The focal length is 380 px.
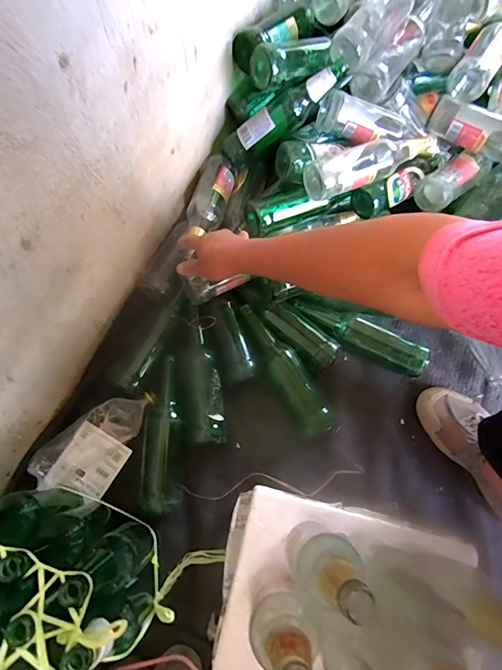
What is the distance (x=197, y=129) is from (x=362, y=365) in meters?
0.541

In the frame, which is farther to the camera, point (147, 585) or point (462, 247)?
point (147, 585)

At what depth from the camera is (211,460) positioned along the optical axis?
66.6 centimetres

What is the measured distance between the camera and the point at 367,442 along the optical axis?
693 mm

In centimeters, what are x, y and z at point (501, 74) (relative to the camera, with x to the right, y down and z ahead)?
(49.0, -50.9, 75.2)

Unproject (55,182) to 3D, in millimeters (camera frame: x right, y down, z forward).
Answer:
(-238, -185, 468)

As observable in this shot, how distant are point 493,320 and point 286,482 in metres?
0.501

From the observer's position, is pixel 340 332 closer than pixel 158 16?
No

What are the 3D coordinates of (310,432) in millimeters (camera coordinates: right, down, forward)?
(105, 171, 677)

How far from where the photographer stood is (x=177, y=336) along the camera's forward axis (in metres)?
0.709

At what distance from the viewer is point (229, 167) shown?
759 mm

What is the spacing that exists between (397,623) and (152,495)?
1.251ft

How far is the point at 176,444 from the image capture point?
653 millimetres

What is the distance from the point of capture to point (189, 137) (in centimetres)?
70.1

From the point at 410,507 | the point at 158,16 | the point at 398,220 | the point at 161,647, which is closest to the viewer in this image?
the point at 398,220

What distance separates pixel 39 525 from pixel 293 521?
331 millimetres

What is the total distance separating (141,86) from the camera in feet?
1.744

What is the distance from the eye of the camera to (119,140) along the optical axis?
21.42 inches

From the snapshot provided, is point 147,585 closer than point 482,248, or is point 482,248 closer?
point 482,248

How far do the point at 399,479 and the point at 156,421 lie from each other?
43.4 centimetres

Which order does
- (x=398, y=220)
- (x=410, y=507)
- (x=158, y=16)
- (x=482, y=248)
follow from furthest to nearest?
(x=410, y=507) → (x=158, y=16) → (x=398, y=220) → (x=482, y=248)

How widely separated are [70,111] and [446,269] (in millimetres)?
444

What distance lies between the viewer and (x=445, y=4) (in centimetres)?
75.7
